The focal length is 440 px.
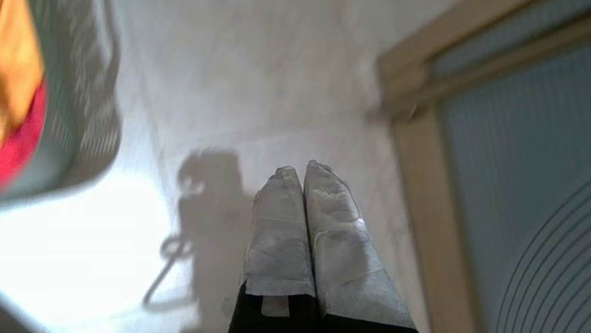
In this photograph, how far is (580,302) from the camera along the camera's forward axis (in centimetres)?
49.5

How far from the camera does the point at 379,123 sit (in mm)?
740

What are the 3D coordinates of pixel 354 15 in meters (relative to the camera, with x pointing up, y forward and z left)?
(0.248, 0.746, -0.096)

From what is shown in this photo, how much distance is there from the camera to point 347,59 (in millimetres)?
732

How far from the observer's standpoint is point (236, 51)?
67.1cm

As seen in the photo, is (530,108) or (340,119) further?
(340,119)

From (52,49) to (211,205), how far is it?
284 mm

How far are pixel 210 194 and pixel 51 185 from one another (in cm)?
21.3

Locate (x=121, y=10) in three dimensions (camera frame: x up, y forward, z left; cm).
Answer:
(22.1, 61.9, 24.7)

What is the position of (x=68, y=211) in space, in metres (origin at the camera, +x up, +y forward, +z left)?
(-0.059, 0.560, 0.303)

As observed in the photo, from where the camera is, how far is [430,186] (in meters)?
0.697

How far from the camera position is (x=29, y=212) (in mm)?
542

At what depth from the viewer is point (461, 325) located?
68.0 cm

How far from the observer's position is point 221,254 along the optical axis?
62.8cm

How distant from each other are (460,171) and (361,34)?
279 mm

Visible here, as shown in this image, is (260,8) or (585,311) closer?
(585,311)

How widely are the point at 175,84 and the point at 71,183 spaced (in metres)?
0.201

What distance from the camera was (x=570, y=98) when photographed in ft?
1.546

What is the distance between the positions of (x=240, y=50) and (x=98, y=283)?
394mm

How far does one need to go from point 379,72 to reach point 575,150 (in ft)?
1.106
